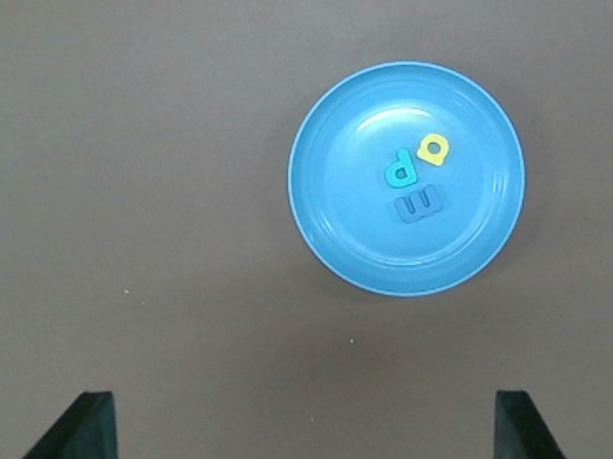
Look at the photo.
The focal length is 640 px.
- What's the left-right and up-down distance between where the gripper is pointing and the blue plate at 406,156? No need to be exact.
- right: 6cm, up: 3cm
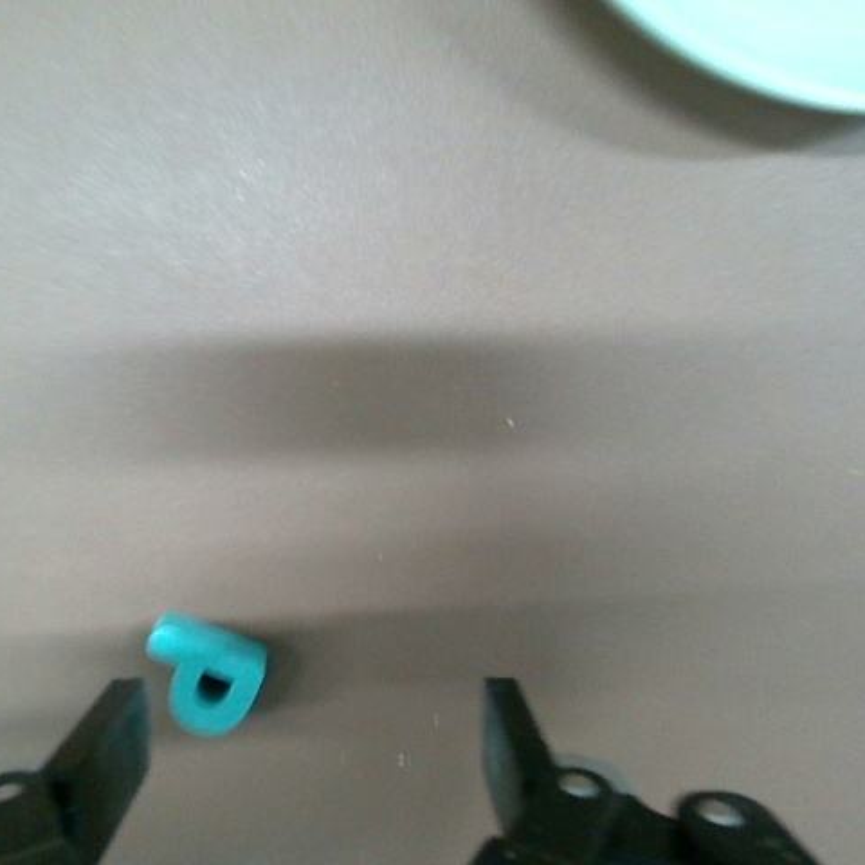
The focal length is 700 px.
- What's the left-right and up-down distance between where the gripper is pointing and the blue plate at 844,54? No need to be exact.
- right: 12cm, up: 15cm
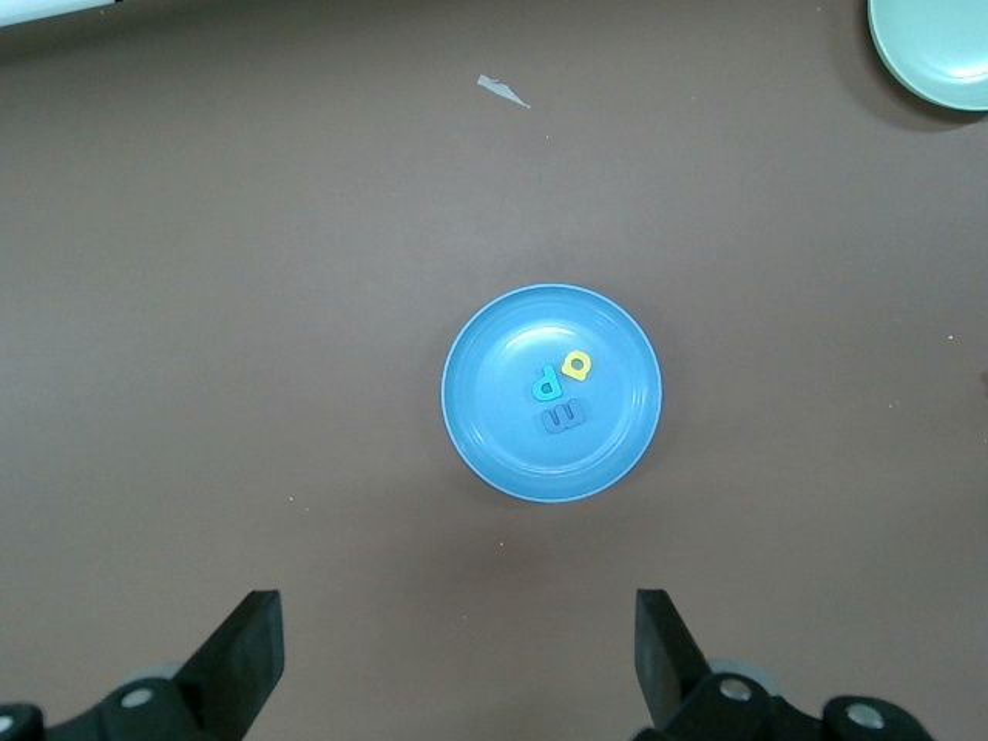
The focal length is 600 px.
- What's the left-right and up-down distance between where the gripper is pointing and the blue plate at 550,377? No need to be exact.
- right: 6cm, up: 3cm
